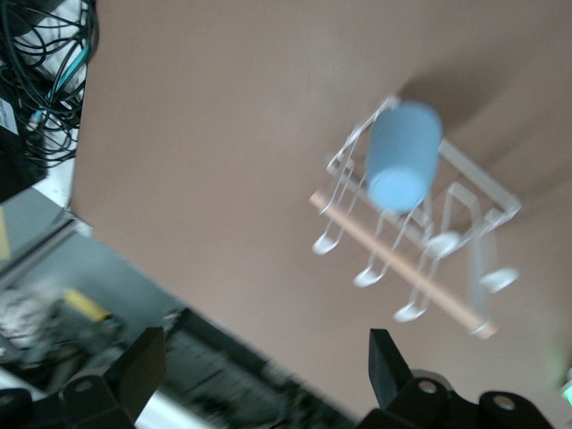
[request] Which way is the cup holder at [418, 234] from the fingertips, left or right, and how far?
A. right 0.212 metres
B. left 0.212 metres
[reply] A
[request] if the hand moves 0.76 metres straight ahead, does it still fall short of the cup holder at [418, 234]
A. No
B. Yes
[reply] A
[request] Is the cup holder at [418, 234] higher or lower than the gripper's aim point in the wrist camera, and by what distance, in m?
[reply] up 0.004 metres
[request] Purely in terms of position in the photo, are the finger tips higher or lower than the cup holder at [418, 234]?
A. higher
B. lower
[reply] B
